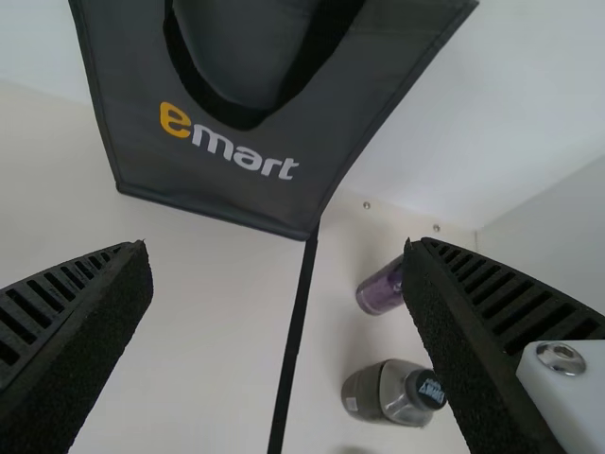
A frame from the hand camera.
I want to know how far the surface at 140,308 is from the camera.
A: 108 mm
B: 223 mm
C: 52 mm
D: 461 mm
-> A: 108 mm
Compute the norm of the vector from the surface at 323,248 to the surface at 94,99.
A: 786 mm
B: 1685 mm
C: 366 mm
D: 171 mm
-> C: 366 mm
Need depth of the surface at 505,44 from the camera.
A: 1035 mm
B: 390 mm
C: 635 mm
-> B: 390 mm
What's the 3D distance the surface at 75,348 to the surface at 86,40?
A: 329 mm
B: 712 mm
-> A: 329 mm
